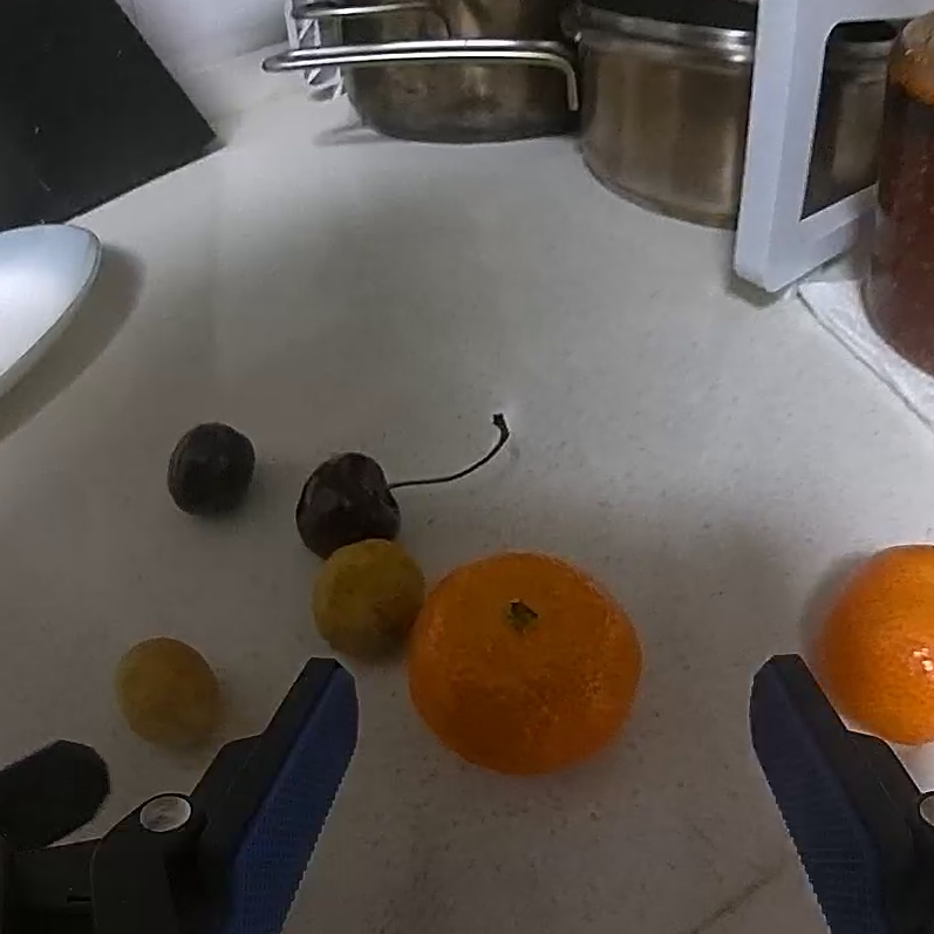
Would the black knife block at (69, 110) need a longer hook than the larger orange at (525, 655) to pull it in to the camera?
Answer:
Yes.
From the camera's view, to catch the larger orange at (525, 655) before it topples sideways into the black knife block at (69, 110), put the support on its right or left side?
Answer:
Left.
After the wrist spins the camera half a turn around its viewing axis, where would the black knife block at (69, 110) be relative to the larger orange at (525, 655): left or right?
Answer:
Right.
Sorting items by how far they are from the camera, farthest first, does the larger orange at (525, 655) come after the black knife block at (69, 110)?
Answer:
Yes.
